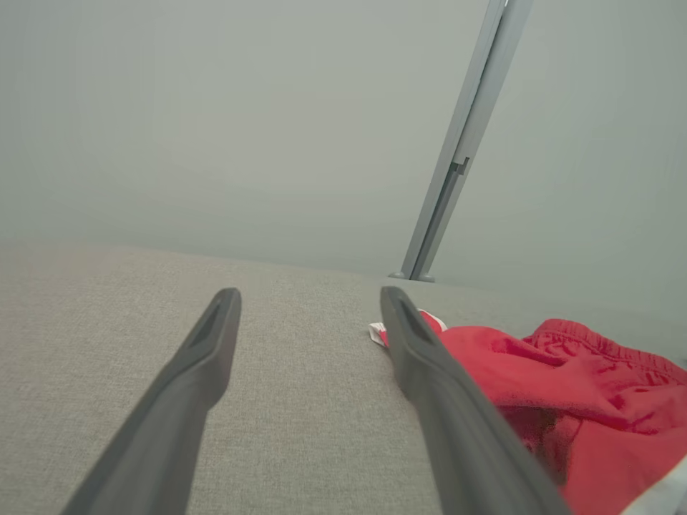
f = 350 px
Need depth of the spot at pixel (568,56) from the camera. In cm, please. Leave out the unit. 65.1
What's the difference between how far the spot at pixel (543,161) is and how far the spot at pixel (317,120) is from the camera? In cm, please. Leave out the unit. 11.4
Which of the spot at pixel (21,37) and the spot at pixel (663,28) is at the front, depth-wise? spot at pixel (21,37)
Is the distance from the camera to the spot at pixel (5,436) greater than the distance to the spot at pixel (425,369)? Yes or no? yes
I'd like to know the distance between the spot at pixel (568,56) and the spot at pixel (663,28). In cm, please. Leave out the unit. 18.6
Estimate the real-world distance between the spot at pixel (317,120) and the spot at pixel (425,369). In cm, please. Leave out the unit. 61.3
